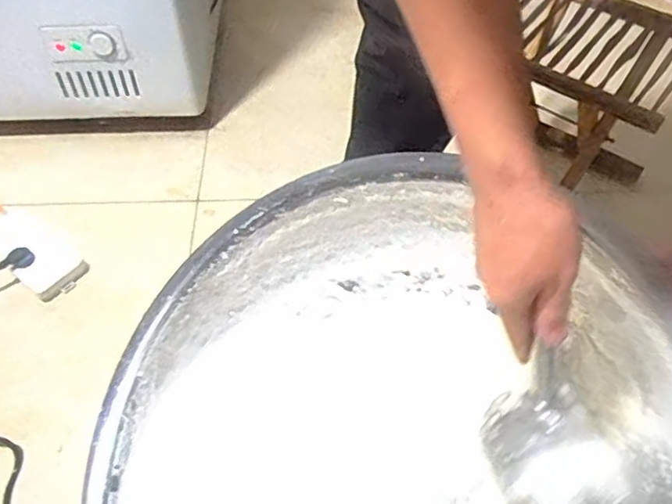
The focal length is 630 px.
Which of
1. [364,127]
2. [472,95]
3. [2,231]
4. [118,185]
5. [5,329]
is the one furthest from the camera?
[118,185]

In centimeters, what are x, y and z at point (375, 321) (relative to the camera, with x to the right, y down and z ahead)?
(5.4, 9.5, 86.9)

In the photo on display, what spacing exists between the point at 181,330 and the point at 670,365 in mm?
545

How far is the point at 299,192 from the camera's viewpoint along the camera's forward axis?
0.78m

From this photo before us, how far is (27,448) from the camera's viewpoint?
844 millimetres

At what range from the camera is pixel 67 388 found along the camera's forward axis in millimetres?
921

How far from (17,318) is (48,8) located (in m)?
0.51

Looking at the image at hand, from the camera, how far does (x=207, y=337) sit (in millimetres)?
833

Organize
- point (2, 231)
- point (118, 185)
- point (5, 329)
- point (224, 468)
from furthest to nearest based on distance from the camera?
point (118, 185) > point (2, 231) > point (5, 329) > point (224, 468)

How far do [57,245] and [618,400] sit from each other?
0.87 meters

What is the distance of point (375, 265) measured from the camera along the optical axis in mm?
845

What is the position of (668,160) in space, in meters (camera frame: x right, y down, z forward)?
(0.593, -0.164, 1.167)

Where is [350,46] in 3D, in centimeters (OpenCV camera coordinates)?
(3.0, -45.1, 138.9)

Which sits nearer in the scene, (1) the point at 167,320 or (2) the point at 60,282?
(1) the point at 167,320

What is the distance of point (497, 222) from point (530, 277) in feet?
0.14

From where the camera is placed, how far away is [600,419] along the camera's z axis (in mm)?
659

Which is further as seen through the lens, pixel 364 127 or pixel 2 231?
pixel 2 231

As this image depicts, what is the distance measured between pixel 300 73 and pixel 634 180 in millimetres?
690

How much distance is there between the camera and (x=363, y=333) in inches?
34.11

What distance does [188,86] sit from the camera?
117.9 cm

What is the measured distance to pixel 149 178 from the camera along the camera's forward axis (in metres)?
1.18

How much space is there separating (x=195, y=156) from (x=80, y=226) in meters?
0.26

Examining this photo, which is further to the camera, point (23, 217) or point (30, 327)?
point (23, 217)
